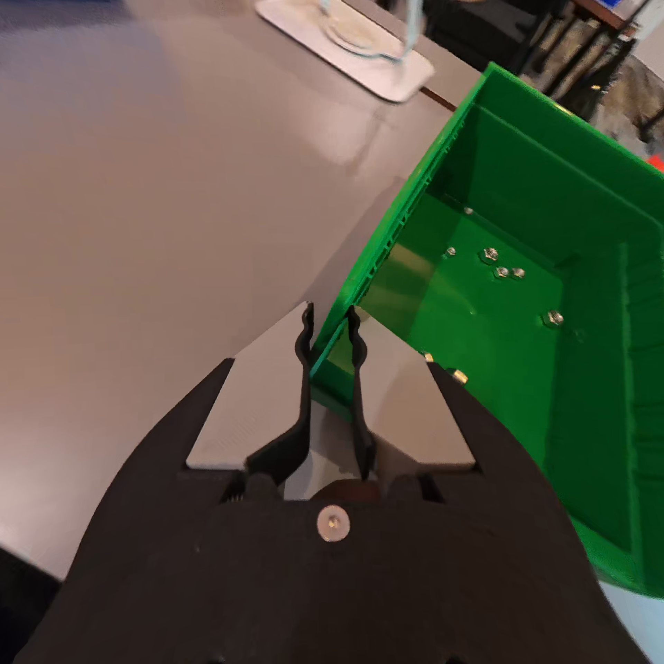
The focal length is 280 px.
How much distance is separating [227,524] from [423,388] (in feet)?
0.196

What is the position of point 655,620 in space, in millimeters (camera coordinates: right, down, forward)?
(216, 192, 185)

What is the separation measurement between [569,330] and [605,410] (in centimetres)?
8.8

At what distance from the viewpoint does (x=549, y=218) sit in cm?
27.6

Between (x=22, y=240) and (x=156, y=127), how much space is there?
14.2cm

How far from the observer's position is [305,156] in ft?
0.909

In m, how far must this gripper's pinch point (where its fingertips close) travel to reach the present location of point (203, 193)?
0.162

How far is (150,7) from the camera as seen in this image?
304 mm

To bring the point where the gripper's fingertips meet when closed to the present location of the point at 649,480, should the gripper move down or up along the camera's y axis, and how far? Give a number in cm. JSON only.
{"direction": "down", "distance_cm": 9.7}

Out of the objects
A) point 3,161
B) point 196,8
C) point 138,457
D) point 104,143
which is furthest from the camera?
point 196,8

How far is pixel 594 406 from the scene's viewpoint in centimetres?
20.0

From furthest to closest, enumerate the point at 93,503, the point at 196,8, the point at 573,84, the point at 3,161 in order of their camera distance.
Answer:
the point at 573,84, the point at 196,8, the point at 3,161, the point at 93,503

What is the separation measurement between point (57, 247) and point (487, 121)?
34.9cm

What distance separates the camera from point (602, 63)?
4.820 ft

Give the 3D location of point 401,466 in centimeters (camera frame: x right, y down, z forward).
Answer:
(1.6, 3.2, 6.5)

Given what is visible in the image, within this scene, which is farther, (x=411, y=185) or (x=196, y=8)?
(x=196, y=8)

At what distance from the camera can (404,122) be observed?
1.149 ft

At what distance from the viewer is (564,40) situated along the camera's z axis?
335.3 centimetres

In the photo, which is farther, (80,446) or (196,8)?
(196,8)

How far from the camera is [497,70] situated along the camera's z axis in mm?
223

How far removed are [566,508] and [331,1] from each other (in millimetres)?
670

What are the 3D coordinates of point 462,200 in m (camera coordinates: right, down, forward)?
(0.140, -0.142, 0.301)

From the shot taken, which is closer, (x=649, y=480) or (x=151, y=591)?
(x=151, y=591)

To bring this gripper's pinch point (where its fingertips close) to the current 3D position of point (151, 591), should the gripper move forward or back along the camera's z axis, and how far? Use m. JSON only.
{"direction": "back", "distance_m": 0.111}

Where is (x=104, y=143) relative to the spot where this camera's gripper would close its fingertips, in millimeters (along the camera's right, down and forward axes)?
(-180, -135, 68)

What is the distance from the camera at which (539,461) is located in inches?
8.14

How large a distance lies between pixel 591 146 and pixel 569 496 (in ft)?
0.886
